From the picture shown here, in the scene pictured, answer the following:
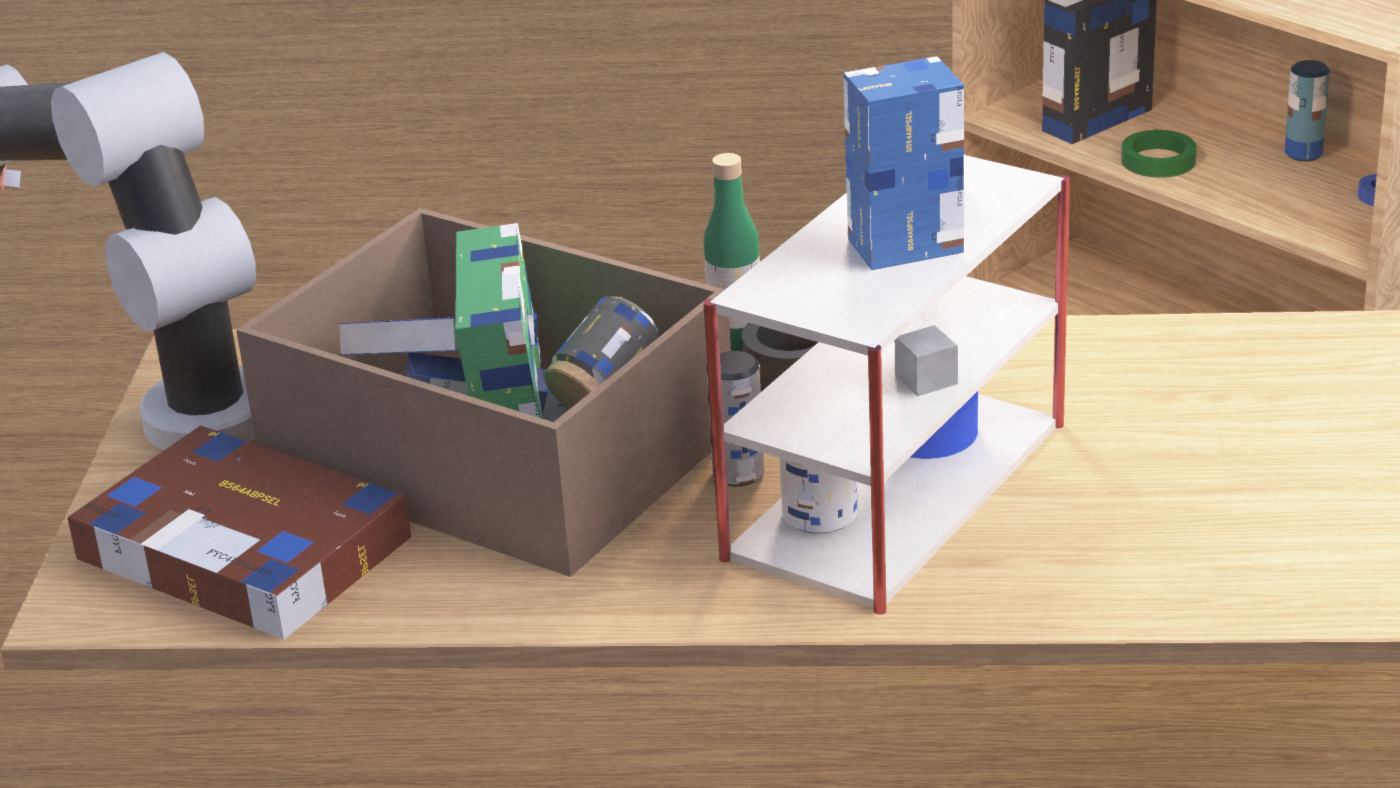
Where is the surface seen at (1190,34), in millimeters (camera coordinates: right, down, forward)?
(717, -526, 3686)

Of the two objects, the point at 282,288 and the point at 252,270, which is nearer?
the point at 252,270

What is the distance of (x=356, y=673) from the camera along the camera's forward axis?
3.67 m

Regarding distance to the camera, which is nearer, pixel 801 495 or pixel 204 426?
pixel 801 495

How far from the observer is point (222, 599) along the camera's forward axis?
241.1cm

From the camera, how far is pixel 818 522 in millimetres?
2456

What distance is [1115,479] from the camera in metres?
2.54

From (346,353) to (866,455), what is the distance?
594mm

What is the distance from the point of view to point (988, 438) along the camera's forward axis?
2600mm

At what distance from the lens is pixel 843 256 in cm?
237.1

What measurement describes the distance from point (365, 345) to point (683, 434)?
0.34 meters

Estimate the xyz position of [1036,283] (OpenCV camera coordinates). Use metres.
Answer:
(0.519, -0.170, 3.891)

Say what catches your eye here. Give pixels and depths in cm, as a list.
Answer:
- jar [599,349]: 252.5 cm

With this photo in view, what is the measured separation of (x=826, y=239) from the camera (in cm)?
240.1

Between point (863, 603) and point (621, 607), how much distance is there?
230 millimetres

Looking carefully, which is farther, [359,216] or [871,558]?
[359,216]

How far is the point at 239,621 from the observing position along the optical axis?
7.917 feet

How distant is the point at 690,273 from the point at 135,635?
2346mm
